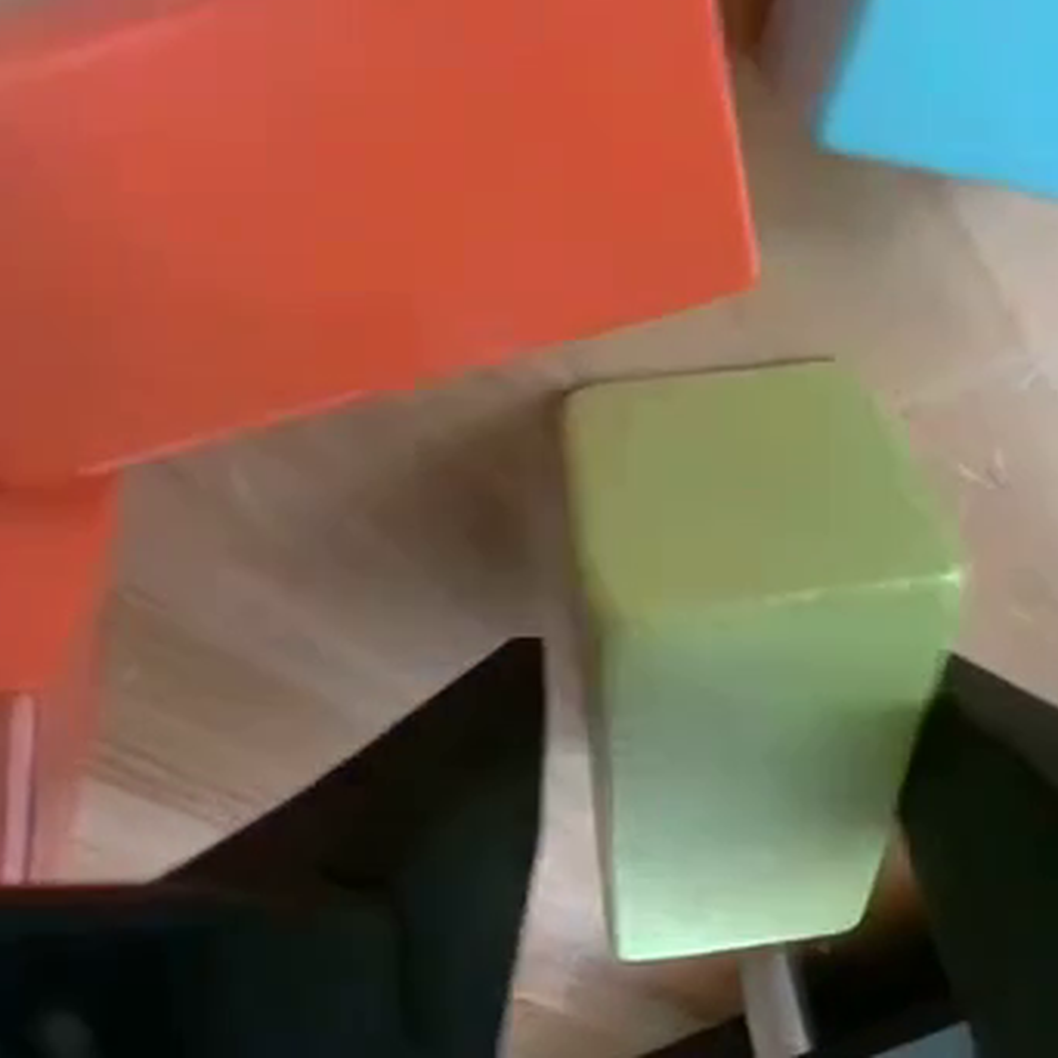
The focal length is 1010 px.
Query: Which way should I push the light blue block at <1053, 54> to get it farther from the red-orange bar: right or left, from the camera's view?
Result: Right.
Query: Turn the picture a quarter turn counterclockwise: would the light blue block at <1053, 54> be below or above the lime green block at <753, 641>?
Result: Above.
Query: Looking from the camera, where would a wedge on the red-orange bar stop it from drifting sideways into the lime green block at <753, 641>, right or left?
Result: Right.
